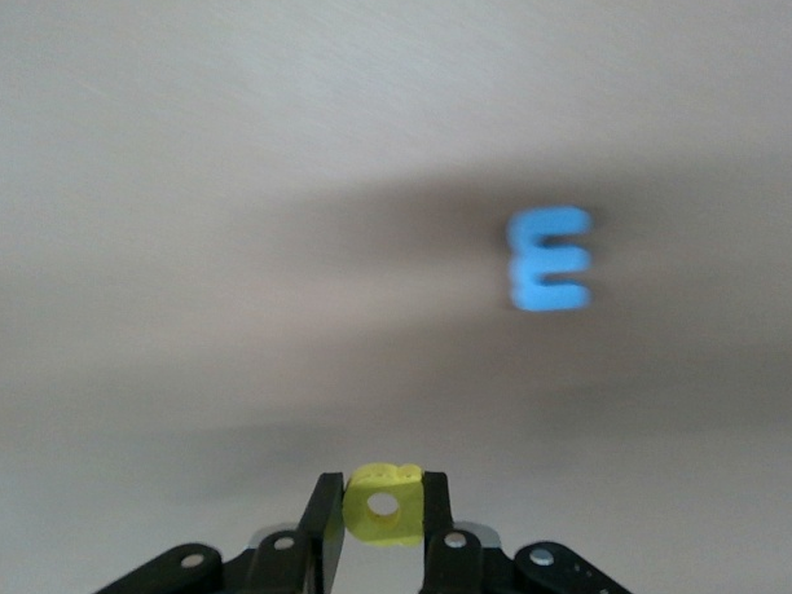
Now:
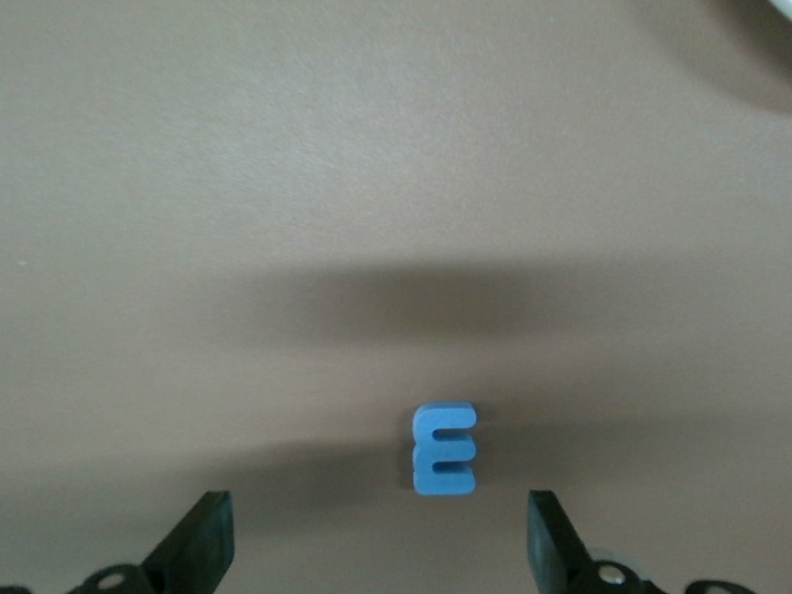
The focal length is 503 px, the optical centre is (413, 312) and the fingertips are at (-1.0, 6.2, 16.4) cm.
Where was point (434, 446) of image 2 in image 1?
[537, 254]
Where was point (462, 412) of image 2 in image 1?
[569, 213]
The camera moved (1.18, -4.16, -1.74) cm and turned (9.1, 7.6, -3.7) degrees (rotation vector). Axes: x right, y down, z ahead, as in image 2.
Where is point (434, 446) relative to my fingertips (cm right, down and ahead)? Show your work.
Same point in image 1: (537, 254)
Lens distortion: small
Corrected for the turn = (537, 254) rotated by (-9.1, -7.6, 3.7) degrees = (468, 340)
Disparity in y = 340 - 446 = -106 px
Pixels from centre = 340 - 312 = 28 px
Depth = (focal length * move down - pixels from centre * move ahead) / disparity = (503 * (-4.16) - 28 * (-1.74)) / (-106) = (-2092.48 - (-48.72)) / (-106) = -2043.76 / (-106) = 19.3 cm
Right of the camera = (x - centre x) * depth / focal length = (434 - 413) * 19.3 / 503 = 0.8 cm
Down from the camera = (y - centre y) * depth / focal length = (446 - 312) * 19.3 / 503 = 5.1 cm
Offset = (right, down, depth) - fingertips = (0.8, 5.1, 19.3) - (-1.0, 6.2, 16.4) = (1.8, -1.1, 2.9) cm
Between the fingers? no
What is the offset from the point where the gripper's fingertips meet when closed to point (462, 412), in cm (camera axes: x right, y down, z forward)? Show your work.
Same point in image 1: (569, 213)
Lens distortion: small
Corrected for the turn = (569, 213) rotated by (-9.1, -7.6, 3.7) degrees = (500, 304)
Disparity in y = 304 - 412 = -108 px
Pixels from centre = 304 - 312 = -8 px
Depth = (focal length * move down - pixels from centre * move ahead) / disparity = (503 * (-4.16) - (-8) * (-1.74)) / (-108) = (-2092.48 - 13.92) / (-108) = -2106.4 / (-108) = 19.5 cm
Right of the camera = (x - centre x) * depth / focal length = (462 - 413) * 19.5 / 503 = 1.9 cm
Down from the camera = (y - centre y) * depth / focal length = (412 - 312) * 19.5 / 503 = 3.9 cm
Offset = (right, down, depth) - fingertips = (1.9, 3.9, 19.5) - (-1.0, 6.2, 16.4) = (2.9, -2.3, 3.1) cm
Between the fingers? no
